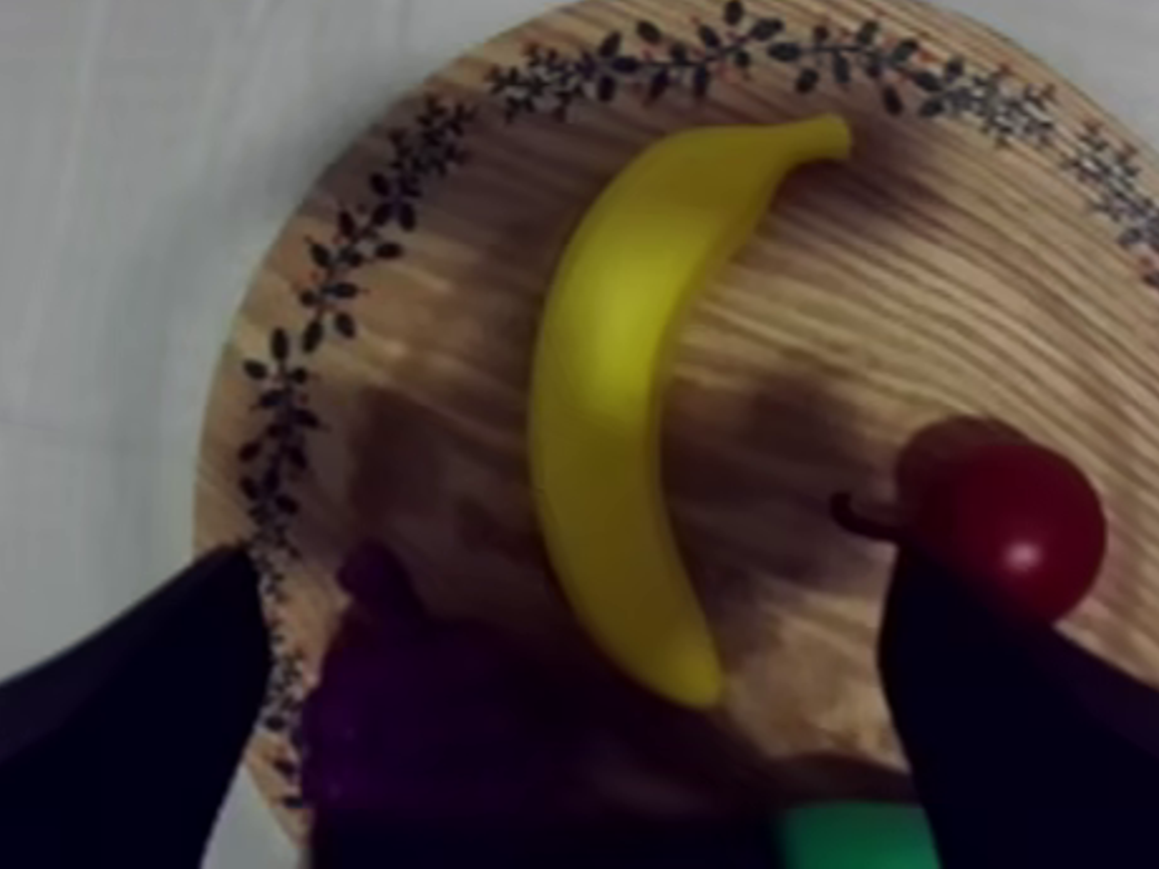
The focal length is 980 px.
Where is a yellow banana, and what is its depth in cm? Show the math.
Position in the image: (621, 401)
Edge pixels: (599, 644), (720, 126)
Apparent size = sqrt((720 - 599)^2 + (644 - 126)^2) = 532 px
Physical size ≈ 12.9 cm
Distance from the camera = focal length * physical size / apparent size = 980 * 12.9 / 532 = 23.8 cm
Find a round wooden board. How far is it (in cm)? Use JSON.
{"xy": [422, 301], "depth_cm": 25.6}
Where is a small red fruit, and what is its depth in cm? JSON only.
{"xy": [1009, 527], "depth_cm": 20.4}
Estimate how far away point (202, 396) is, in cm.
27.0
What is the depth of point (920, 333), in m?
0.244
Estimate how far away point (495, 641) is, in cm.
24.3
